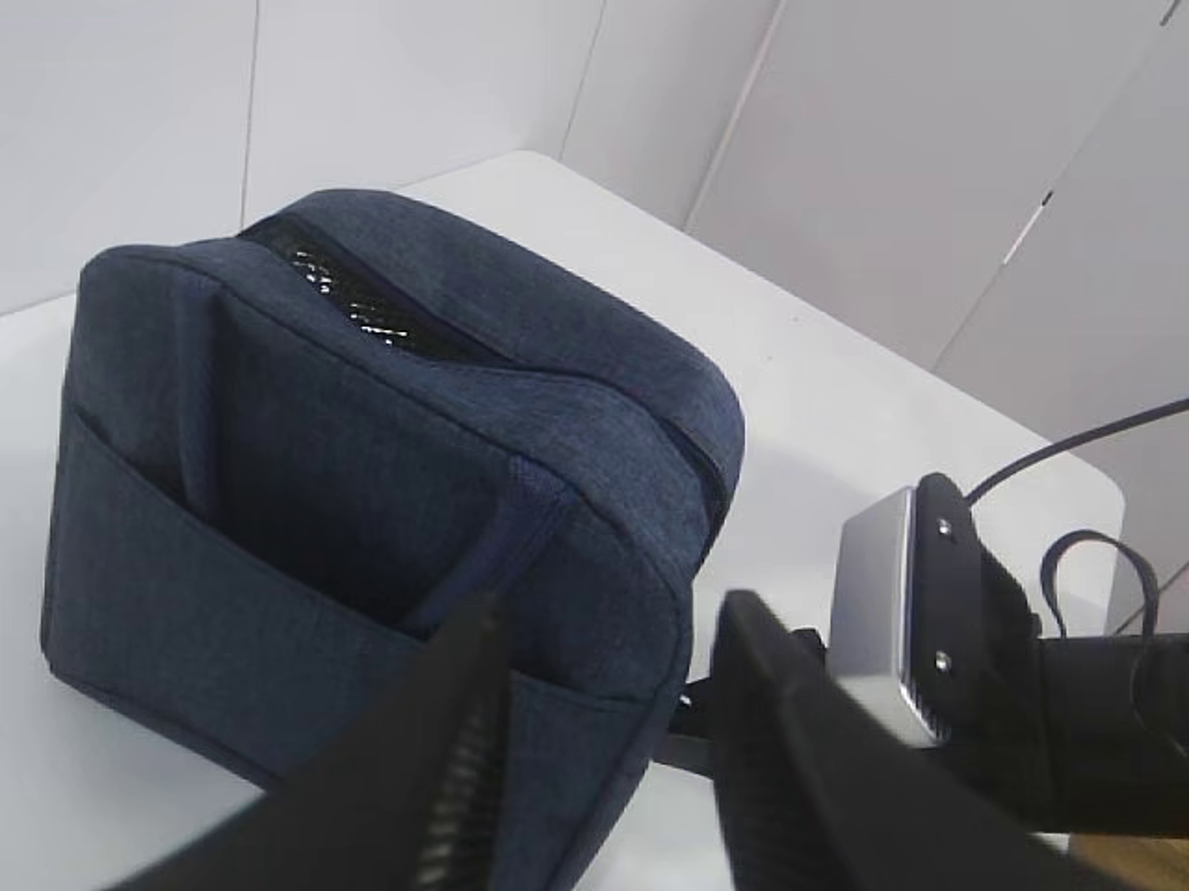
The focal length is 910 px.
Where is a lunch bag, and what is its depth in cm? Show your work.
Location: (337, 483)
Endpoints: (66, 370), (691, 650)
Size in pixels = √((691 − 66)² + (650 − 370)²) = 685 px
Real size ≈ 22.1 cm
Distance = focal length × real size ÷ size in pixels = 910 × 22.1 ÷ 685 = 29.4 cm
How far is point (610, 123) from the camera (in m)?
0.956
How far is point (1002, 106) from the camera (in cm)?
106.9
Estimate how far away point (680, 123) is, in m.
1.110
